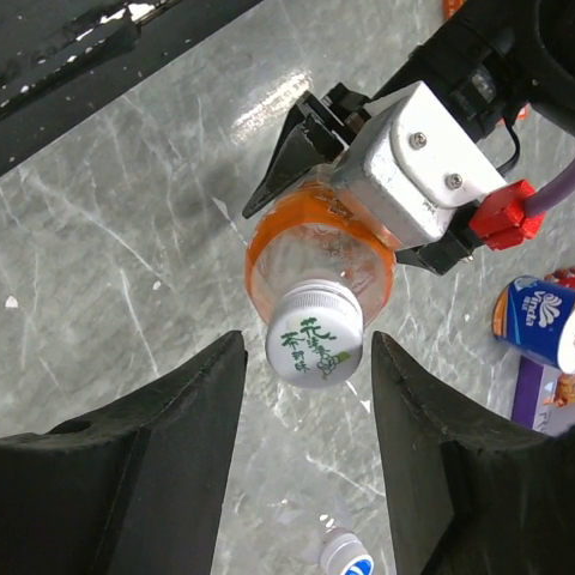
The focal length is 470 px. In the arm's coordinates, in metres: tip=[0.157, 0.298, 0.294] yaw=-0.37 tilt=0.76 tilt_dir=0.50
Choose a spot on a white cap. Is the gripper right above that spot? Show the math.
White cap: pixel (314, 337)
Going straight down, the gripper lands at: (306, 343)
Error right in the picture ≈ -0.001 m
Error up in the picture ≈ 0.005 m
Picture right, in the arm's axes = (cos(yaw), sin(yaw)) = (cos(-0.37), sin(-0.37)) = (0.932, -0.362)
Picture up, in the arm's axes = (-sin(yaw), cos(yaw)) = (0.362, 0.932)
Move = error right · picture right + error up · picture up = -0.001 · (0.932, -0.362) + 0.005 · (0.362, 0.932) = (0.001, 0.005) m
New position = tip + move = (0.157, 0.298) + (0.001, 0.005) = (0.158, 0.303) m
Distance to move = √(0.001² + 0.005²) = 0.005 m
Lined up (within 0.02 m)? 0.005 < 0.02, so yes
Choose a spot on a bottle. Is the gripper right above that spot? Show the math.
Bottle: pixel (320, 258)
Going straight down, the gripper lands at: (306, 343)
Error right in the picture ≈ 0.018 m
Error up in the picture ≈ 0.021 m
Picture right, in the arm's axes = (cos(yaw), sin(yaw)) = (cos(-0.37), sin(-0.37)) = (0.932, -0.362)
Picture up, in the arm's axes = (-sin(yaw), cos(yaw)) = (0.362, 0.932)
Move = error right · picture right + error up · picture up = 0.018 · (0.932, -0.362) + 0.021 · (0.362, 0.932) = (0.024, 0.013) m
New position = tip + move = (0.157, 0.298) + (0.024, 0.013) = (0.181, 0.311) m
Distance to move = √(0.024² + 0.013²) = 0.027 m
Lined up (within 0.02 m)? 0.027 ≥ 0.02, so no
